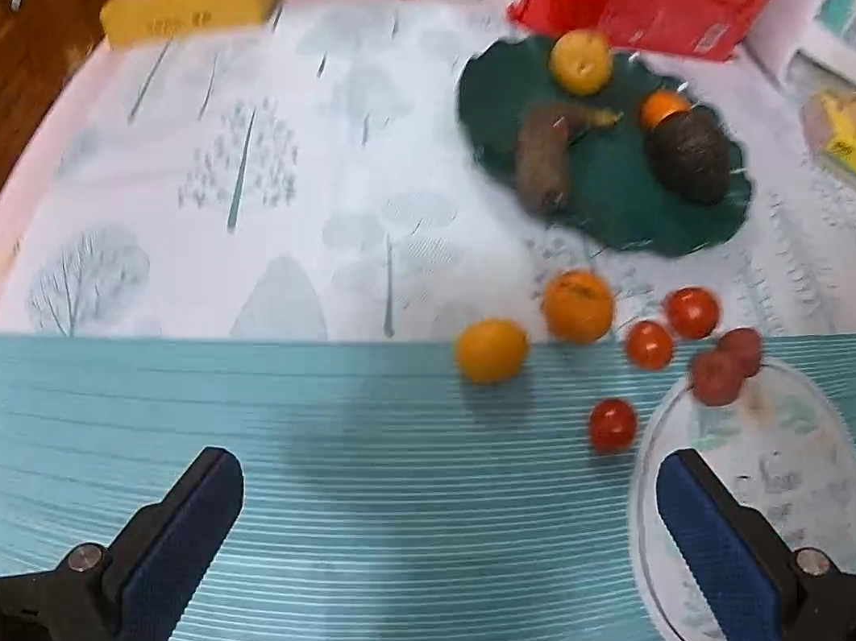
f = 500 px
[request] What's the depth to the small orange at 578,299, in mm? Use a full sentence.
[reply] The small orange at 578,299 sits 245 mm from the camera.
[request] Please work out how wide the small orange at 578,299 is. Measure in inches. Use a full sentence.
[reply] A grasp on the small orange at 578,299 requires a jaw opening of about 1.5 in.
